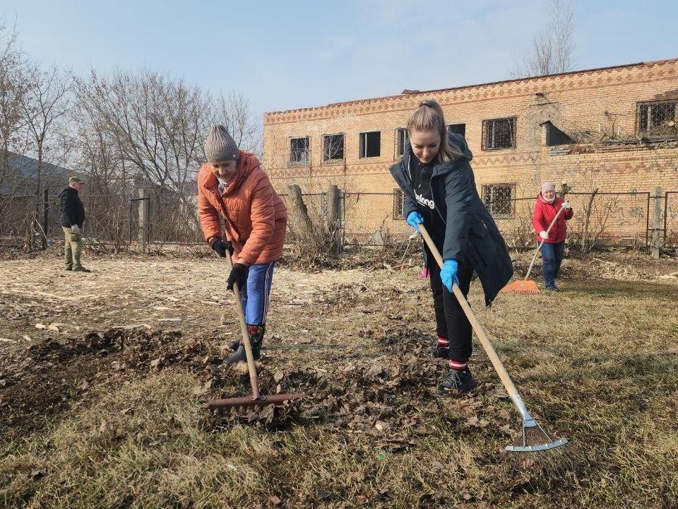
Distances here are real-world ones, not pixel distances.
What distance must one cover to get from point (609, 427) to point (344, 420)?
1441 millimetres

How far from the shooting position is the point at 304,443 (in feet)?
7.89

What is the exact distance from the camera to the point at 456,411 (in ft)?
9.04

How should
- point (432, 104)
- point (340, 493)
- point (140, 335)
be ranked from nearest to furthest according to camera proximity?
1. point (340, 493)
2. point (432, 104)
3. point (140, 335)

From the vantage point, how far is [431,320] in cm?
530

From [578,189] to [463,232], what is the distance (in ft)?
54.8

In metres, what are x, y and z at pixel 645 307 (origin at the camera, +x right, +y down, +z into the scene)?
(3.90, 0.67, 6.03)

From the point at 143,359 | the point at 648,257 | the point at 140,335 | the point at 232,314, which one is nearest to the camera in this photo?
the point at 143,359

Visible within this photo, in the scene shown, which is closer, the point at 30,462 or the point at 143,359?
the point at 30,462

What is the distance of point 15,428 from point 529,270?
689cm

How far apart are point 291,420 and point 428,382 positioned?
106 cm

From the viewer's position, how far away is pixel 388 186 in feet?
72.6

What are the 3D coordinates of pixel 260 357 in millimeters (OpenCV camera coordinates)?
(-625, 822, 3787)

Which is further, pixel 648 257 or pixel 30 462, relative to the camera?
pixel 648 257

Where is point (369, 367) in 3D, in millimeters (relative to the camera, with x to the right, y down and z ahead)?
(224, 822, 3453)

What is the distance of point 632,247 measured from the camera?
458 inches

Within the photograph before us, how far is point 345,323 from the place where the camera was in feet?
17.2

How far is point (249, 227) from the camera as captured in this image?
355 centimetres

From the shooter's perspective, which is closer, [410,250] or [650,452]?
[650,452]

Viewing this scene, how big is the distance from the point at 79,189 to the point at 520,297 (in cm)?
840

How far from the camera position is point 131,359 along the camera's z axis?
359 centimetres

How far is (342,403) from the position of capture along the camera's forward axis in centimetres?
283

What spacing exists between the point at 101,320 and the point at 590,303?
19.9 ft
